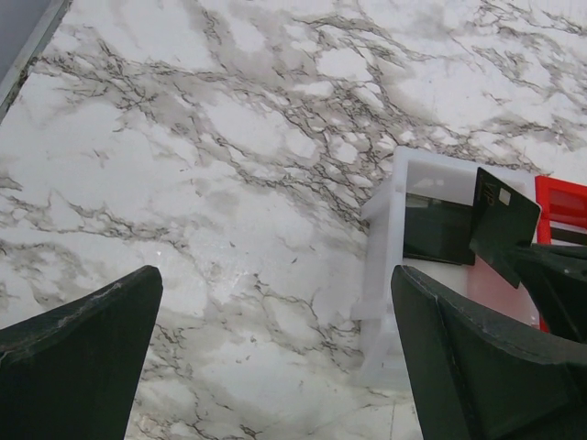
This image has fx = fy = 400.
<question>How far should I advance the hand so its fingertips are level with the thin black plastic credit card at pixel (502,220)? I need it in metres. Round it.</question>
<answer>0.10 metres</answer>
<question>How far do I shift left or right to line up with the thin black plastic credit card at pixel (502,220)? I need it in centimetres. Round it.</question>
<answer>right by 15 centimetres</answer>
